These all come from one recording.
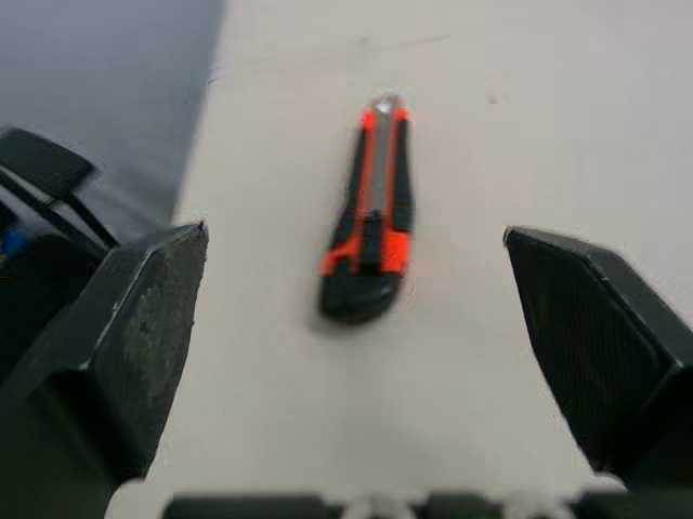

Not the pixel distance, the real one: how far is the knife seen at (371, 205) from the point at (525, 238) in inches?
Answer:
5.2
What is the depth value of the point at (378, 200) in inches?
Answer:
8.7
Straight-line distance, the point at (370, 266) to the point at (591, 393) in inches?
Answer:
5.2
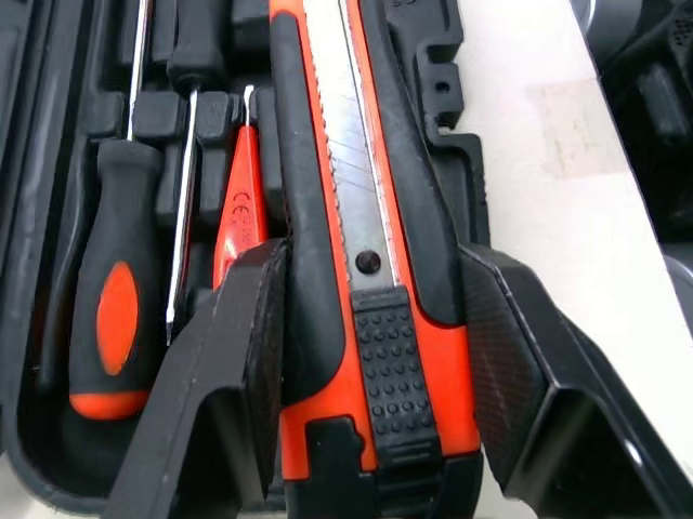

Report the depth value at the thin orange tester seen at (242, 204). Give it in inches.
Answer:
5.8
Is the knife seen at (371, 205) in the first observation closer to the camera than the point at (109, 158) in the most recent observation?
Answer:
No
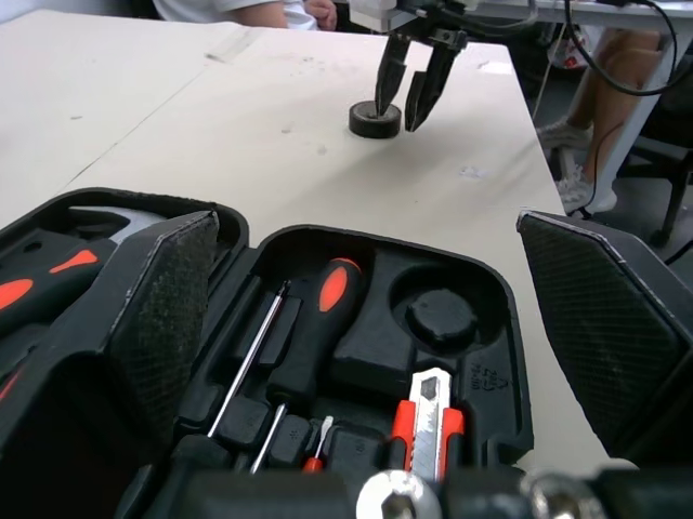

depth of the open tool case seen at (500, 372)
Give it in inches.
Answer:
7.8
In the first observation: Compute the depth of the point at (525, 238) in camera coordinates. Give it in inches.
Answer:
3.6
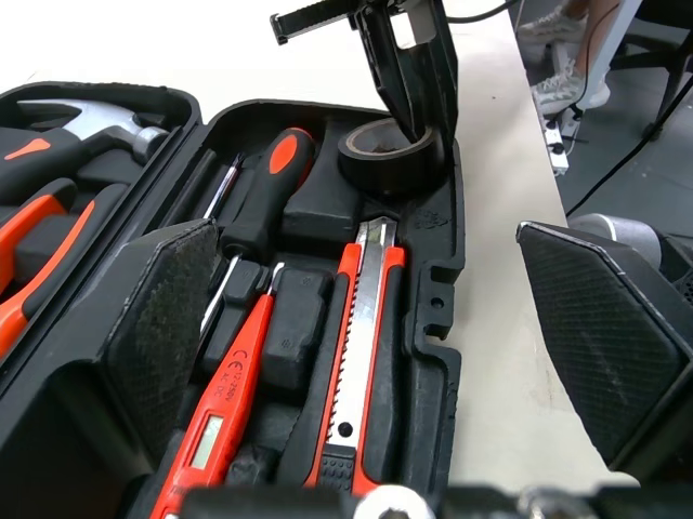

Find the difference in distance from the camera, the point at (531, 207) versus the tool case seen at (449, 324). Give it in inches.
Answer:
3.8
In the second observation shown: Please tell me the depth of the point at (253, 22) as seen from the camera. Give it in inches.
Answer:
6.6
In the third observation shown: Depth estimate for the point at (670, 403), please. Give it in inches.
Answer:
2.3
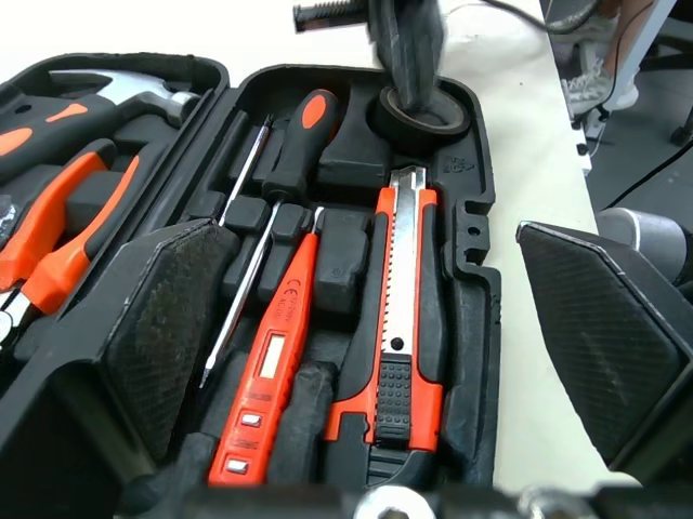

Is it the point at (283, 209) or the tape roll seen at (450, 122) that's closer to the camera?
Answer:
point at (283, 209)
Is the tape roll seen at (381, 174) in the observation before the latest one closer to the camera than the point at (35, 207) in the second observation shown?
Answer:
No
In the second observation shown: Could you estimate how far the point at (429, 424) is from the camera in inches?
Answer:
3.1
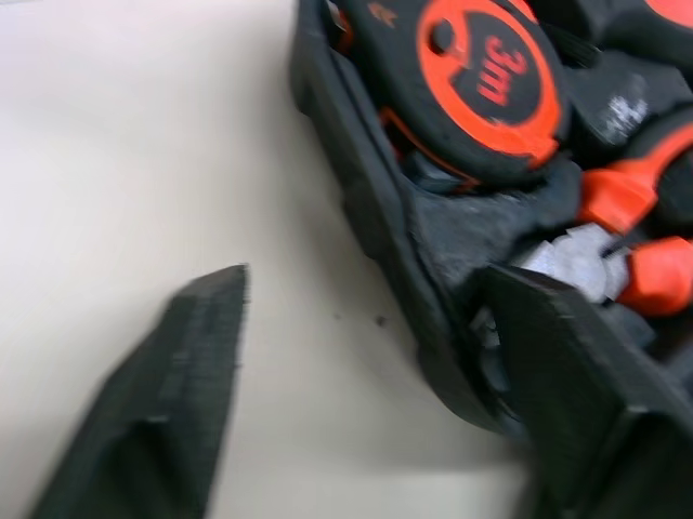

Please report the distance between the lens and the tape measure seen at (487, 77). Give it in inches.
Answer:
4.2
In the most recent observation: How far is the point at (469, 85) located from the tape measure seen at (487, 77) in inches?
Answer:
0.3
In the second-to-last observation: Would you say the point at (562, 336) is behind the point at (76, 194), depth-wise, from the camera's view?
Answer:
No
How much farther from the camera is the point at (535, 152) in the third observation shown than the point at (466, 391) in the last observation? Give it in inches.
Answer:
12.0
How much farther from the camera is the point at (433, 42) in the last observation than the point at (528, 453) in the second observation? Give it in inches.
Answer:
1.5
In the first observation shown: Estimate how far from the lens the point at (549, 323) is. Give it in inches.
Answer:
3.1
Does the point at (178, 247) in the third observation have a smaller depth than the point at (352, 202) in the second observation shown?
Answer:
Yes
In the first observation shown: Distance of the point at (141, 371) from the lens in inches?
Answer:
2.5
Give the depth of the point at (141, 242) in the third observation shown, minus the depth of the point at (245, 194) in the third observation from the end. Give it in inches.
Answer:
-6.6
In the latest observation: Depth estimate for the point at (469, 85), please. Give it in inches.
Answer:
4.1
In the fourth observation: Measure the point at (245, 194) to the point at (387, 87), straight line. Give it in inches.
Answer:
3.8
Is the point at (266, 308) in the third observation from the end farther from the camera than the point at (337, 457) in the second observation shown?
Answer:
Yes
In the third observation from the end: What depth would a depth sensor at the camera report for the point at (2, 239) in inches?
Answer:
7.7
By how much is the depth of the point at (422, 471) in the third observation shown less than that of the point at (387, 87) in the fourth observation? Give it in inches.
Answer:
1.7
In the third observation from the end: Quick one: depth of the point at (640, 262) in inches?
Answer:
2.8
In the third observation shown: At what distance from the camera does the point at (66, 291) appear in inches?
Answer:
8.6
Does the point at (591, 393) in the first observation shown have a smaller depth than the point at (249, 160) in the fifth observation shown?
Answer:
Yes
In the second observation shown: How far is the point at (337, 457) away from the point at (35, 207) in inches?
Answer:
5.3
